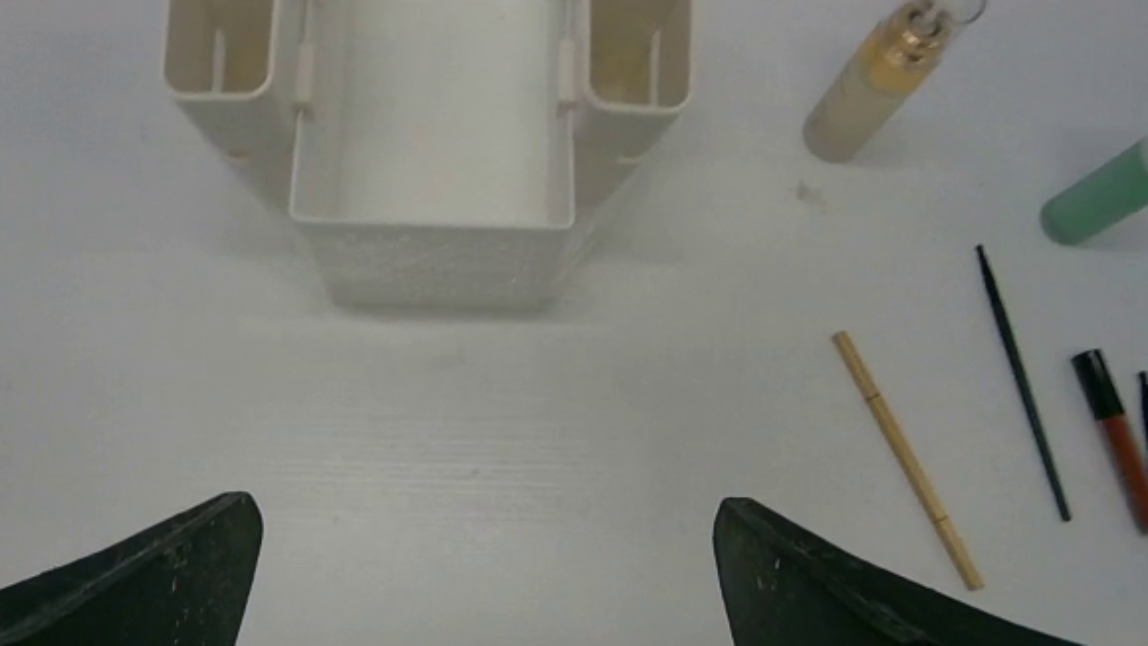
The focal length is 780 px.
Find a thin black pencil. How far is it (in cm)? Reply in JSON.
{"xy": [988, 276], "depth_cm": 45.1}
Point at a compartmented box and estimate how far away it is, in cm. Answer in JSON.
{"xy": [447, 102], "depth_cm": 45.5}
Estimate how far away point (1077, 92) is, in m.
0.487
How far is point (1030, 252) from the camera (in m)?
0.459
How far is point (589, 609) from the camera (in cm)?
39.6
